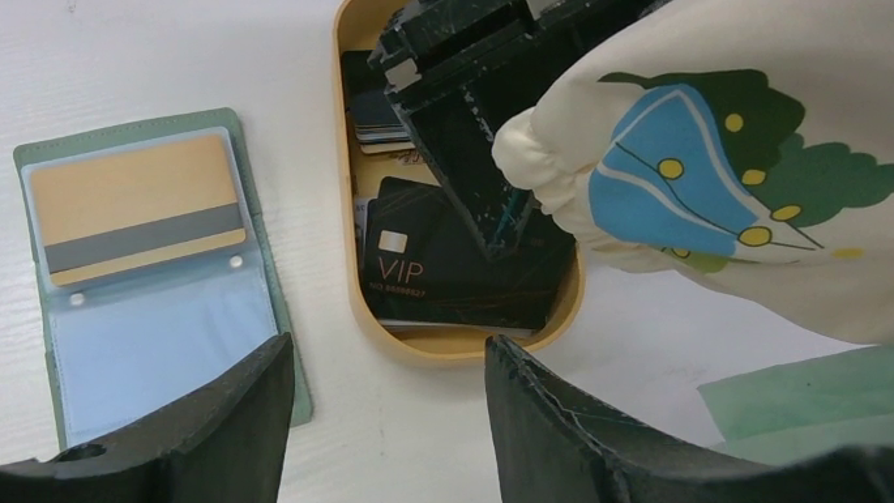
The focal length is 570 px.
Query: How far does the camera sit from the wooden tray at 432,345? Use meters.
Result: 0.266 m
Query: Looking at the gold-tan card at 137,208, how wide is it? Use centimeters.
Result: 5.5 cm
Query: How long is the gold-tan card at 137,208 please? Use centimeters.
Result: 8.6 cm
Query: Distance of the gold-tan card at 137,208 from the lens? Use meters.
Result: 0.255 m
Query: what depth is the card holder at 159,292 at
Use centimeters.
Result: 25.5 cm
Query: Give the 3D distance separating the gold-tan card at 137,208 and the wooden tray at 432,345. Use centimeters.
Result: 14.9 cm
